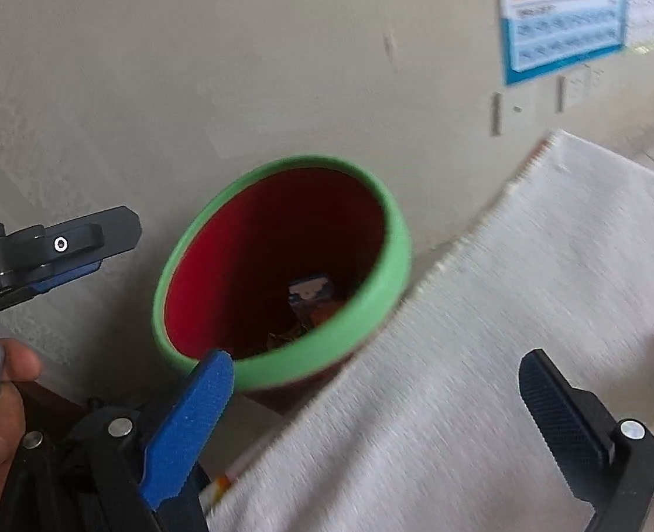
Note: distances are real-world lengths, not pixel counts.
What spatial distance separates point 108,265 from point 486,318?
510mm

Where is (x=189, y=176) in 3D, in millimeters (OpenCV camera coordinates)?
(-182, -115, 439)

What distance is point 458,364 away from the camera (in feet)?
0.73

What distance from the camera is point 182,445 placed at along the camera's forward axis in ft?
0.26

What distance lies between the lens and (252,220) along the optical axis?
0.41 m

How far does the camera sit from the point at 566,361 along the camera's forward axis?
0.642ft

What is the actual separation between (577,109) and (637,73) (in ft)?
0.93

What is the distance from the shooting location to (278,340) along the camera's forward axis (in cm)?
49.0

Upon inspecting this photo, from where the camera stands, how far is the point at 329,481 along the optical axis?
204mm

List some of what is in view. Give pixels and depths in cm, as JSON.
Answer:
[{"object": "white towel-covered table", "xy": [492, 446], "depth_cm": 18.5}, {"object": "bin", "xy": [375, 194], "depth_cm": 30.1}]

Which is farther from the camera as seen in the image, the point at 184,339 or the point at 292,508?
the point at 184,339

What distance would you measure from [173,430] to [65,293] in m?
0.56

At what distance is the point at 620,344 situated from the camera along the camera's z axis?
0.18m

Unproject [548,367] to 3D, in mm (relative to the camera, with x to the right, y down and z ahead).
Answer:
(63, 30, 86)

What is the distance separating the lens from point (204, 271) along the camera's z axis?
396mm

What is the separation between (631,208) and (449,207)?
421mm

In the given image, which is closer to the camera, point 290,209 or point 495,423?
point 495,423

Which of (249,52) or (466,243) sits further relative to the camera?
(249,52)
